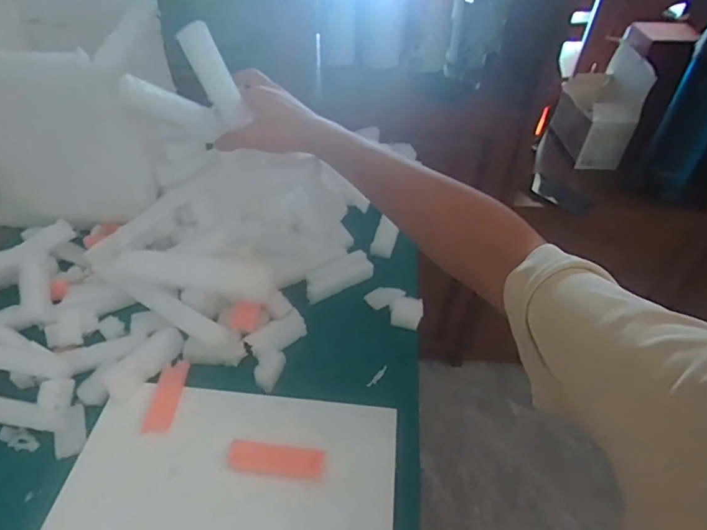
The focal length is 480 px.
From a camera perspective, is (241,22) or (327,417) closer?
(327,417)

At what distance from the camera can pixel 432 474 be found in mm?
1153

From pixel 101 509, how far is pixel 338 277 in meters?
0.347

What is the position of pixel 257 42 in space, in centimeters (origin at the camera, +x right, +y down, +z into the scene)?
(-19.8, -45.9, 97.5)

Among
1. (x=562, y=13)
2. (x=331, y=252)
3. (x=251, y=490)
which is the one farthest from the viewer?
(x=562, y=13)

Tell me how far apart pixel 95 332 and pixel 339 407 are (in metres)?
0.307

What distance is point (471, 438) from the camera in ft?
4.094

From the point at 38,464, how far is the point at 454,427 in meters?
1.013

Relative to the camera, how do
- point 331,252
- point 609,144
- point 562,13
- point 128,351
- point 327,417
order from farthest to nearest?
1. point 609,144
2. point 562,13
3. point 331,252
4. point 128,351
5. point 327,417

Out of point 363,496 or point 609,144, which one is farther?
point 609,144

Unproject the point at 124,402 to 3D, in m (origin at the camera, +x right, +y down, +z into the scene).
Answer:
(-0.235, 0.141, 0.480)

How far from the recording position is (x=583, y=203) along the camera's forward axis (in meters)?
1.134

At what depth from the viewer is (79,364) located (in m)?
0.501

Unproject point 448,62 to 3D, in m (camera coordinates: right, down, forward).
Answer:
(0.189, -0.405, 0.958)

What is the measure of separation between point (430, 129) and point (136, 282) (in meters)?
0.705

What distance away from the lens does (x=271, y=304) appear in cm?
55.3

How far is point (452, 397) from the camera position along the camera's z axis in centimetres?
131.2

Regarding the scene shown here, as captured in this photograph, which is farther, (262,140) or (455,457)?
(455,457)

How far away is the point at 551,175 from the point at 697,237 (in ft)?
1.137

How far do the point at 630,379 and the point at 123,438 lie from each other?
17.01 inches

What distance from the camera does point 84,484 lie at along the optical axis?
1.365 feet

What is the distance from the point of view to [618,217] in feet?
3.660

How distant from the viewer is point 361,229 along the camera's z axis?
0.668m
